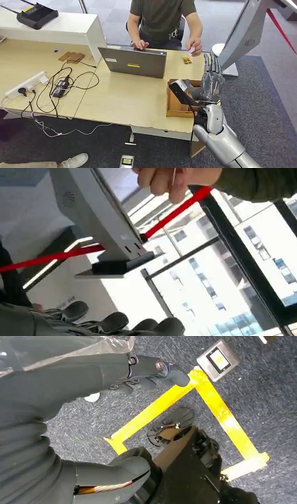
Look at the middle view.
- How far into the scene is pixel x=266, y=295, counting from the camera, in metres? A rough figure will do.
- Close to 3.30 m.
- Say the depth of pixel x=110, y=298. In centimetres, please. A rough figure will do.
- It's roughly 313 cm from the lens.
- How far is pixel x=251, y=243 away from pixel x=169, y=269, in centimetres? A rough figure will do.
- Around 117 cm, point to point.
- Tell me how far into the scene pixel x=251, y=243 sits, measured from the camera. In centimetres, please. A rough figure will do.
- Close to 339 cm.
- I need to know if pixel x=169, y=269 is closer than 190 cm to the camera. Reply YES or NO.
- NO
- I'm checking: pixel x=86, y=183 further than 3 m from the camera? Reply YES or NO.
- NO
